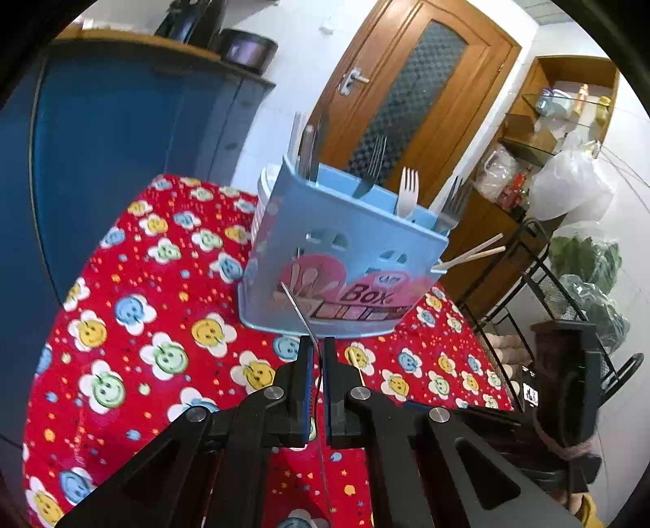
[request] Which sits closer to the camera, the spot at (456, 97) or the spot at (252, 312), in this frame?
[reply] the spot at (252, 312)
[request] Which sits closer to the camera, the spot at (515, 140) or the spot at (308, 472), in this frame?
[reply] the spot at (308, 472)
[request] Which sits closer to the camera, the spot at (472, 209) or the spot at (380, 371), in this frame?
[reply] the spot at (380, 371)
[request] How much distance separates the camera from the spot at (473, 126)? Use centimetres. A rough figure will do.
[reply] roughly 108 centimetres
[request] Estimate the distance that separates the spot at (252, 312) and the spot at (515, 140). Use centimetres. A rough figure will do.
[reply] roughly 143 centimetres
